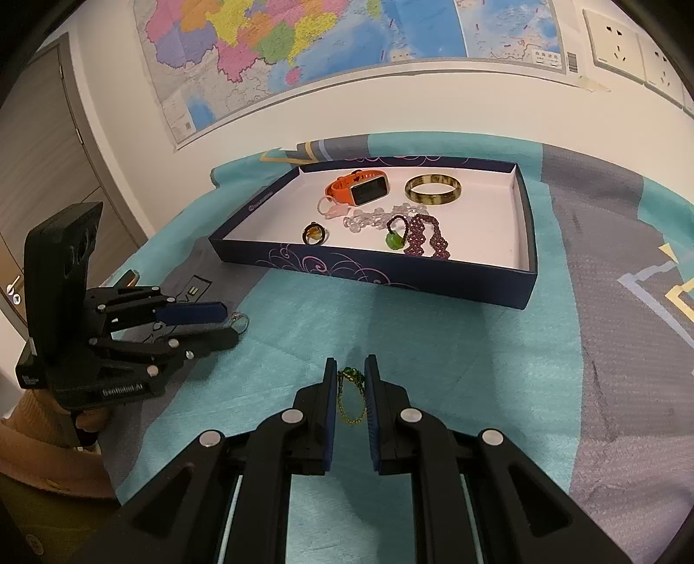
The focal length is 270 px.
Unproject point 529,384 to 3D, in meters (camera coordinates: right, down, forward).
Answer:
(0.096, 0.045, 0.112)

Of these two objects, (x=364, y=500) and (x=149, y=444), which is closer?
(x=364, y=500)

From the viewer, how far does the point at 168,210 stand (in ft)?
2.924

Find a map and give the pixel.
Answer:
(303,47)

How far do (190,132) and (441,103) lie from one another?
62.6 cm

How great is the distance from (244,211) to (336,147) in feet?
0.654

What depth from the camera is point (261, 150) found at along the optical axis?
1.560ft

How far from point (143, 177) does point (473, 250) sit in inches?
49.50

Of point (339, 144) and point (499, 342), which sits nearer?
point (499, 342)

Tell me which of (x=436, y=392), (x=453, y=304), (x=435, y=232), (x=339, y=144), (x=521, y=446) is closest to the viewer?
(x=521, y=446)

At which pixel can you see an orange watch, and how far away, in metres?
(358,188), 0.262 metres

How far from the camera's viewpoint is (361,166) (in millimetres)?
315

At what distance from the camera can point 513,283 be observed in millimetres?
133

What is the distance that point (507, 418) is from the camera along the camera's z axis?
0.105 metres

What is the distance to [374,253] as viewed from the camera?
16.7 centimetres

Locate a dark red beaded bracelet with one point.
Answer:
(427, 239)

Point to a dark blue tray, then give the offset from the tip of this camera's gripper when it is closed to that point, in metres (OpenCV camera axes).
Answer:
[373,273], offset (0.016, -0.055, 0.054)

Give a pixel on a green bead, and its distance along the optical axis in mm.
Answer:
[393, 240], 206 mm

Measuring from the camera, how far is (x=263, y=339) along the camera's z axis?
0.182m

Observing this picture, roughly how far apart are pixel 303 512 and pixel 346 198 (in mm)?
277

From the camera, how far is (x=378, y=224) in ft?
0.779

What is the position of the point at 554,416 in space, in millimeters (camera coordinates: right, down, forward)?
(105, 59, 95)

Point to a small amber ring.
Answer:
[314,233]
